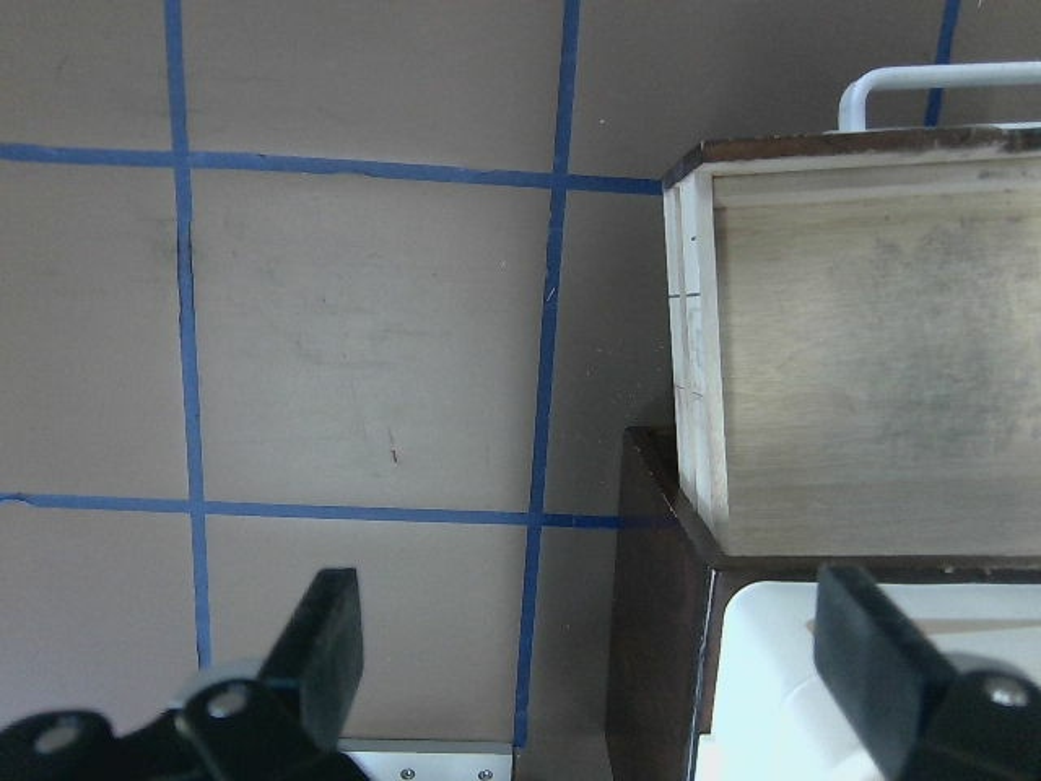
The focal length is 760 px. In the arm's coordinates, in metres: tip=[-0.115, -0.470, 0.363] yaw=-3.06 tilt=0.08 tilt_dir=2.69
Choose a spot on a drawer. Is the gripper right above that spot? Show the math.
Drawer: at (698, 324)
Where the gripper would land: (527, 315)
Gap right in the image: about 0.076 m
Gap up in the image: about 0.017 m
Image right, in the arm's axes = (cos(yaw), sin(yaw)) = (cos(-3.06), sin(-3.06)) = (-0.997, -0.082)
Image up, in the arm's axes = (-sin(yaw), cos(yaw)) = (0.082, -0.997)
Move = gap right * image right + gap up * image up = 0.076 * (-0.997, -0.082) + 0.017 * (0.082, -0.997) = (-0.074, -0.023) m
Goal = tip + move = (-0.115, -0.470) + (-0.074, -0.023) = (-0.189, -0.493) m
Distance to move = sqrt((-0.074)^2 + (-0.023)^2) = 0.077 m
Lined up (within 0.02 m)? 0.077 >= 0.02, so no
